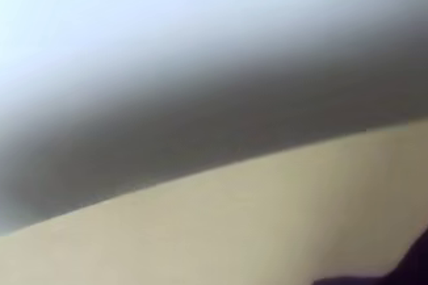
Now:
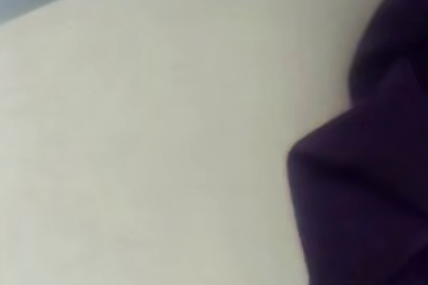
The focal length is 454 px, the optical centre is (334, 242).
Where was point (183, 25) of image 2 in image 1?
[50, 284]
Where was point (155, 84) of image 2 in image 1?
out of view
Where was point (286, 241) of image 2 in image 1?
out of view
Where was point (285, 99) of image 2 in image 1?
out of view
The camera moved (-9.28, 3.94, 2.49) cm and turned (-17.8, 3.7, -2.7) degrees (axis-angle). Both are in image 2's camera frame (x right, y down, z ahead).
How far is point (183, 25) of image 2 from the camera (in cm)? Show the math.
In image 1: (50, 284)
Lens distortion: too large to triangulate
Depth by eye ≈ 15.3 cm
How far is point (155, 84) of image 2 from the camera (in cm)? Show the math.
In image 1: out of view, so can't triangulate
Depth by eye ≈ 14.9 cm
